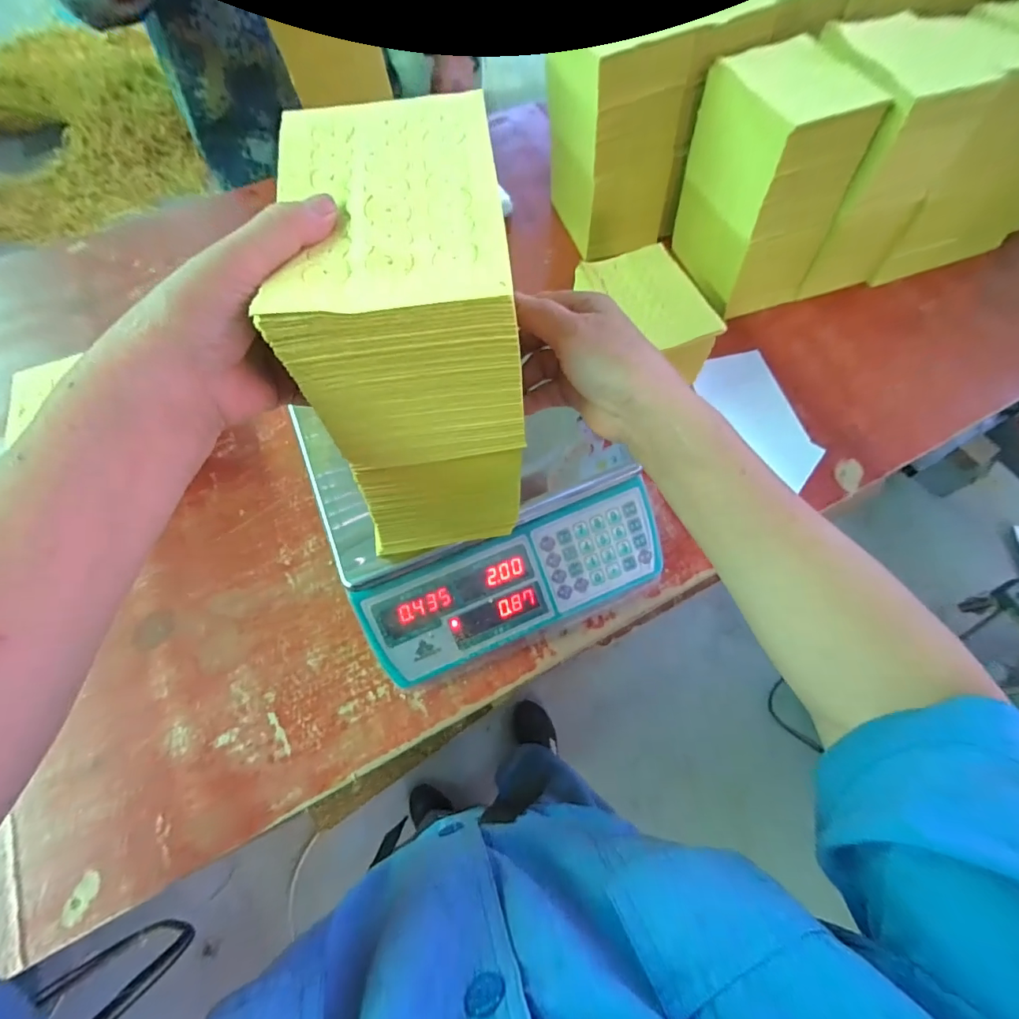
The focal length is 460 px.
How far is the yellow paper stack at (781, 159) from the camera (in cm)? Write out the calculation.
Opposite edges: (820, 44), (700, 292)
Actual size ~ 35.0 cm
Apparent size = sqrt((820 - 700)**2 + (292 - 44)**2) = 276 px
Depth = focal length * actual size / apparent size = 460 * 35.0 / 276 = 58.3 cm
